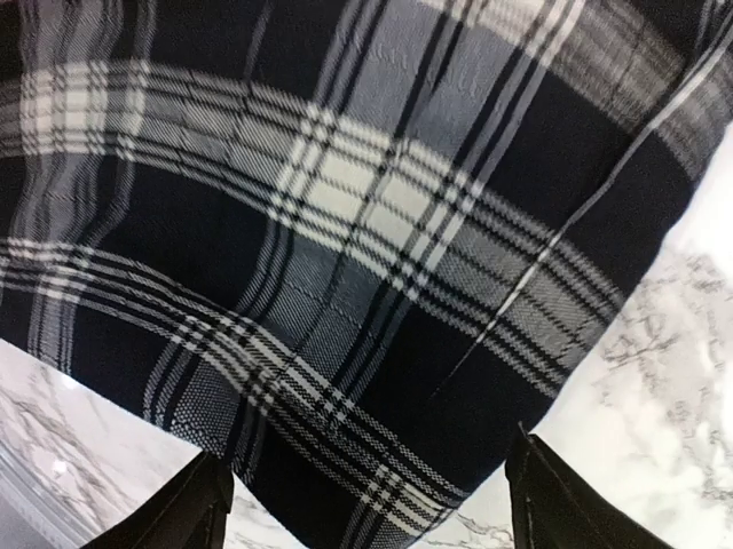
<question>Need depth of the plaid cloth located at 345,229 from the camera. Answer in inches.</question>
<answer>5.1 in.</answer>
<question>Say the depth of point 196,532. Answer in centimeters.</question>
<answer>7.7 cm.</answer>
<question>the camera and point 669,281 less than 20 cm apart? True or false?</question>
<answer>True.</answer>
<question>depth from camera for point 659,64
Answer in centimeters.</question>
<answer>9.9 cm.</answer>
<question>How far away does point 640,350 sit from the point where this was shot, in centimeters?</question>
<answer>12.7 cm.</answer>
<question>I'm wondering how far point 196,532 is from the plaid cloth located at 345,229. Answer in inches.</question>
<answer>4.0 in.</answer>
